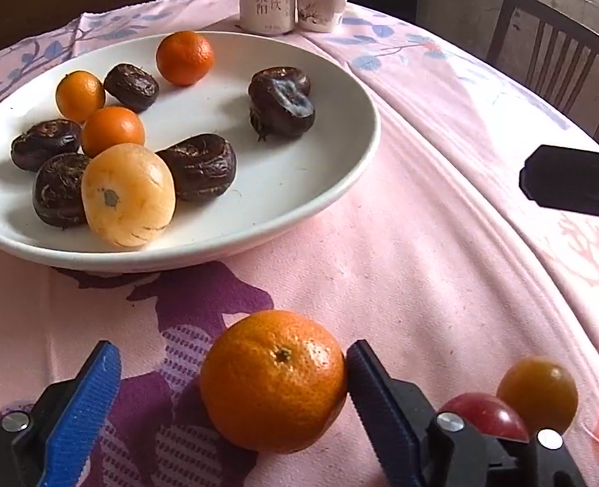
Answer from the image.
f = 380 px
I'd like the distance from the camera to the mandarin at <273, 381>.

Approximately 10 centimetres.

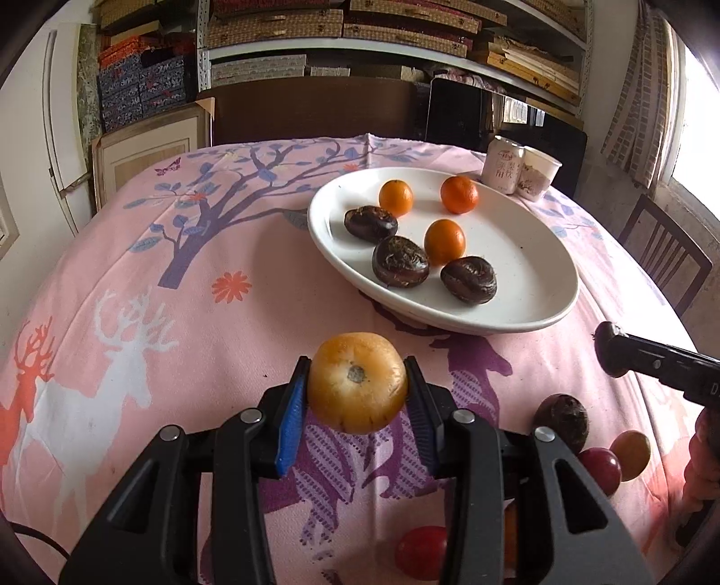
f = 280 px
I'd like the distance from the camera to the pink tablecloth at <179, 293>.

Approximately 19 centimetres.

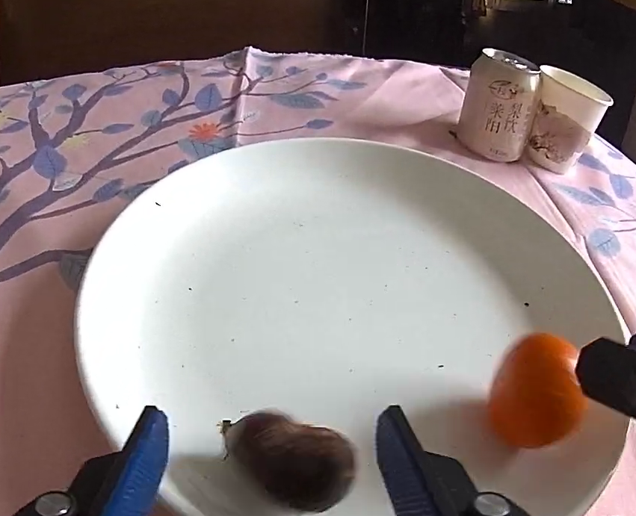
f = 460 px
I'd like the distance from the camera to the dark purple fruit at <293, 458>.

Approximately 13 centimetres.

